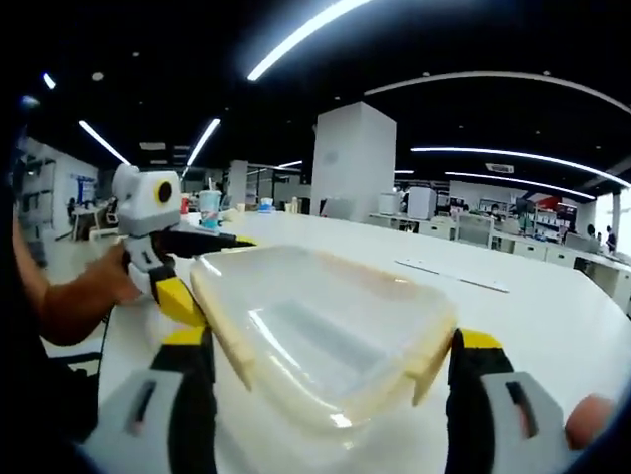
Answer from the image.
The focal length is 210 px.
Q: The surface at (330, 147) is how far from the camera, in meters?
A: approximately 3.412 meters
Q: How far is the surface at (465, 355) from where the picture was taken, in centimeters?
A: approximately 6.4 centimeters
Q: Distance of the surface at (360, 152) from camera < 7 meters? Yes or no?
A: yes
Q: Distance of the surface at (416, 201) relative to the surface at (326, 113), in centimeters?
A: approximately 234.9 centimeters
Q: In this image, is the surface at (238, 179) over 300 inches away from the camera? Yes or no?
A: no
